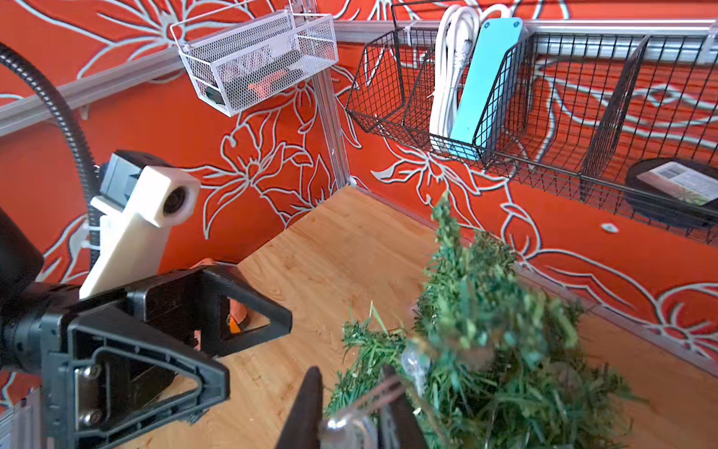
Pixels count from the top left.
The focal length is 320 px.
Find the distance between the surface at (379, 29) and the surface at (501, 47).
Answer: Around 26.0 centimetres, point to point.
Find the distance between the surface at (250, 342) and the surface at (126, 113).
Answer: Around 54.0 centimetres, point to point.
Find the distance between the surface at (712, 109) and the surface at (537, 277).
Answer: Around 35.0 centimetres, point to point.
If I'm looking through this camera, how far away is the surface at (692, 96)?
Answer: About 34.5 centimetres from the camera.
